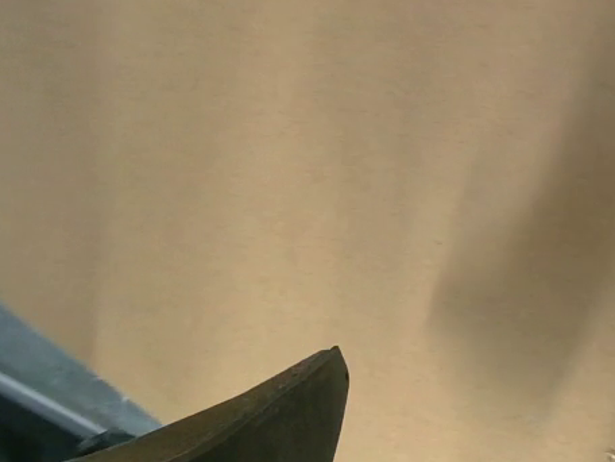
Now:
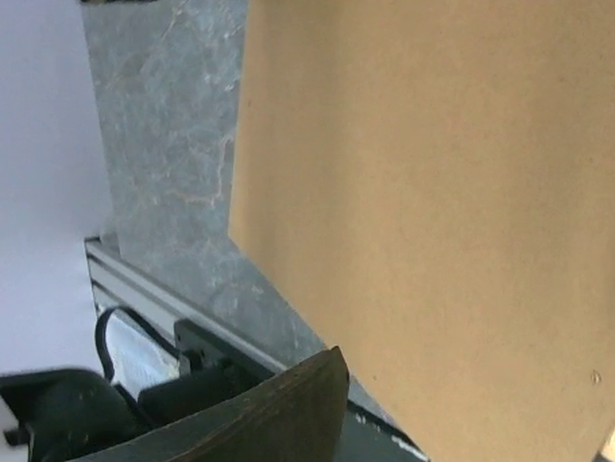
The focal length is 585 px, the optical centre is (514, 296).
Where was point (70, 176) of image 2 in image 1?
out of view
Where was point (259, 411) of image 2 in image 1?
on the gripper
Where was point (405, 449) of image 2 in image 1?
out of view
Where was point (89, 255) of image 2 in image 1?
out of view
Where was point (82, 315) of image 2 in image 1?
out of view
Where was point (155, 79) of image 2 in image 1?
out of view
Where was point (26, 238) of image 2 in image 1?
out of view
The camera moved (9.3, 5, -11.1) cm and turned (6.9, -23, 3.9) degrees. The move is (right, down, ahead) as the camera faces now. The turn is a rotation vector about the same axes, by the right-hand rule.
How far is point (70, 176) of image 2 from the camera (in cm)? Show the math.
Match in image 1: out of view, so can't triangulate
Estimated depth ≈ 57.9 cm
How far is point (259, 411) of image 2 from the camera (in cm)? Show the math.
Match in image 1: it moves with the camera, so can't triangulate
Estimated depth ≈ 10.0 cm
